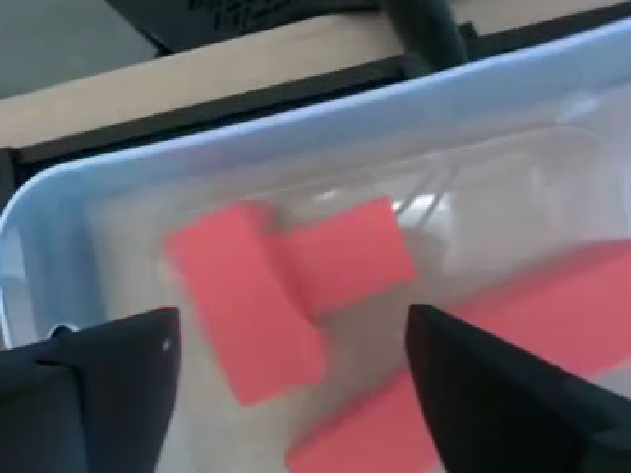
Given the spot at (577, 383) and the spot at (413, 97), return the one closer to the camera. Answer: the spot at (577, 383)
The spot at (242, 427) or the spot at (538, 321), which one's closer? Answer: the spot at (538, 321)
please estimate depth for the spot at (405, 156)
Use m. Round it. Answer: 0.20 m
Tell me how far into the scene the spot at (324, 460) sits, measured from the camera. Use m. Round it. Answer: 0.18 m
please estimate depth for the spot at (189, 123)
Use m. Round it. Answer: 0.20 m
